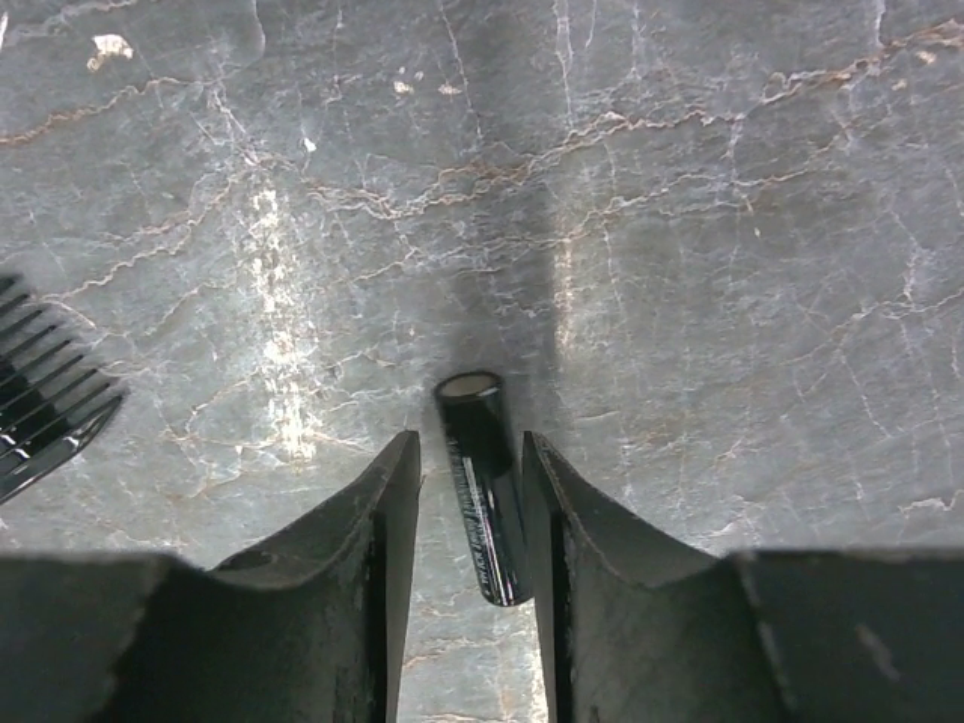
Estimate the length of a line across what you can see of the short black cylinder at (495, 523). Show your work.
Physical size ≈ 6.3 cm
Edge pixels: (466, 374), (512, 605)
Size in pixels = √((512 − 466)² + (605 − 374)²) = 236 px
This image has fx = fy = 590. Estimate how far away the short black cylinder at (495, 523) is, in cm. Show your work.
Depth = focal length × physical size / size in pixels = 590 × 6.3 / 236 = 15.8 cm
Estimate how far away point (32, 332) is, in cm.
15.1
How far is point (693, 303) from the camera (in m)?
0.15
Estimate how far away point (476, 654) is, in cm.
19.4
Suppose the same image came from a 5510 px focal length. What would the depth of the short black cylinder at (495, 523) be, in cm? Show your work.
Depth = focal length × physical size / size in pixels = 5510 × 6.3 / 236 = 147.1 cm
